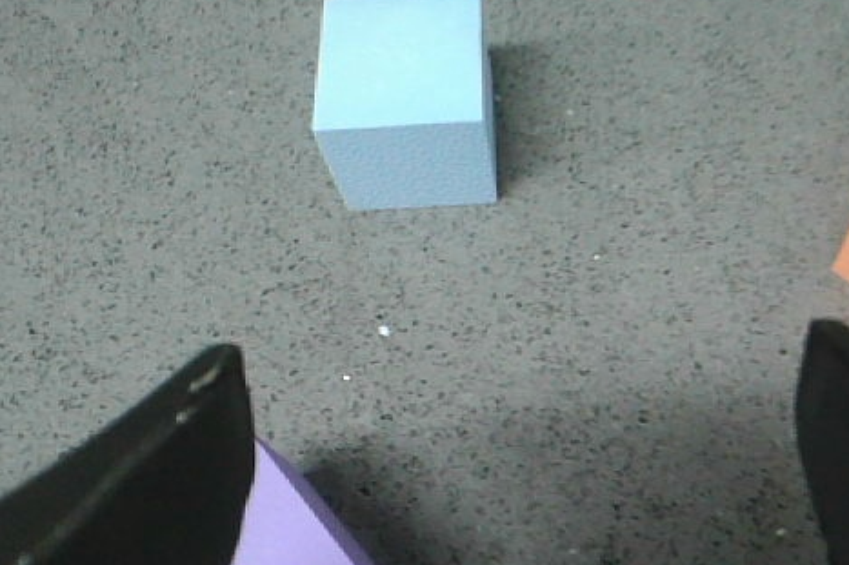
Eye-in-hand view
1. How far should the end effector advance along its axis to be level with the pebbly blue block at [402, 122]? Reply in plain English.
About 19.4cm.
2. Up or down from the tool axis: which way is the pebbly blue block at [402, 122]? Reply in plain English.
In the gripper's frame, pointing straight at the pebbly blue block at [402, 122] requires the gripper to move down.
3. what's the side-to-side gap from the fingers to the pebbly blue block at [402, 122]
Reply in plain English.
4.4cm left to line up with the pebbly blue block at [402, 122].
